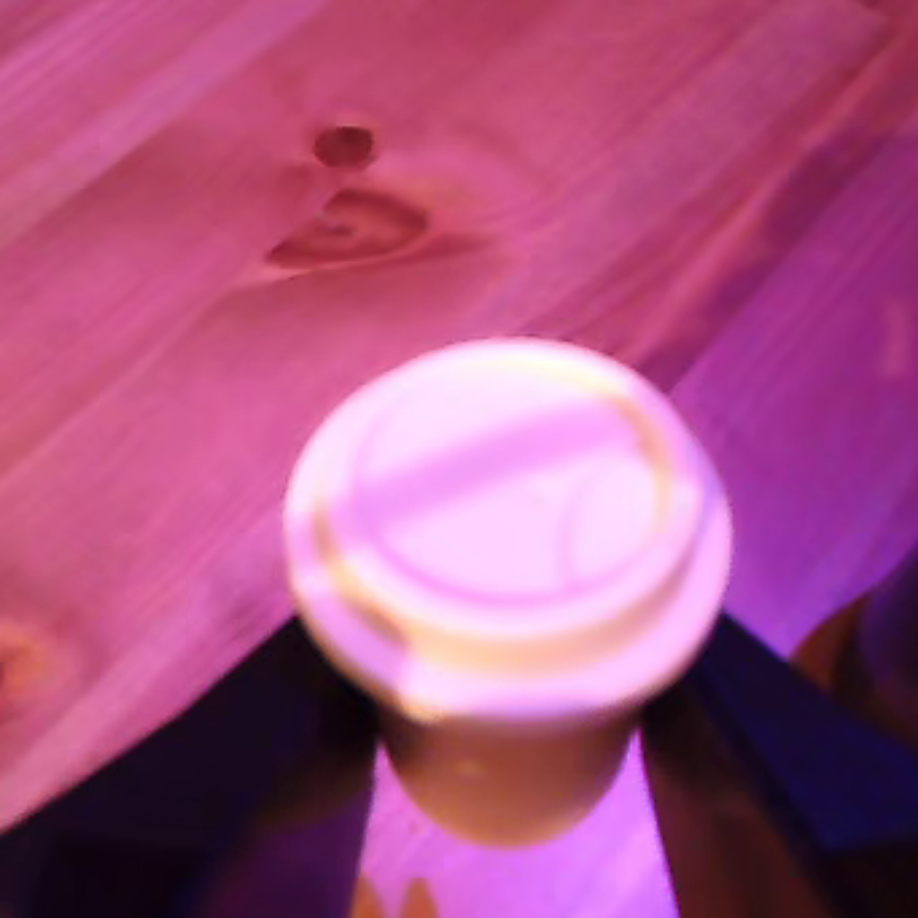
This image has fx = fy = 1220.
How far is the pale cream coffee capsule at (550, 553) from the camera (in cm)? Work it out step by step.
Physical span ≈ 3.0 cm
Opposite edges: (350, 678), (705, 458)
Span in pixels = √((705 - 350)² + (678 - 458)²) = 418 px
Depth = focal length × physical span / span in pixels = 1220 × 3.0 / 418 = 8.8 cm
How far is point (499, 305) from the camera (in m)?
0.280
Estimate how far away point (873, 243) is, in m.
0.294
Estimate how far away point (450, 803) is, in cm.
10.1
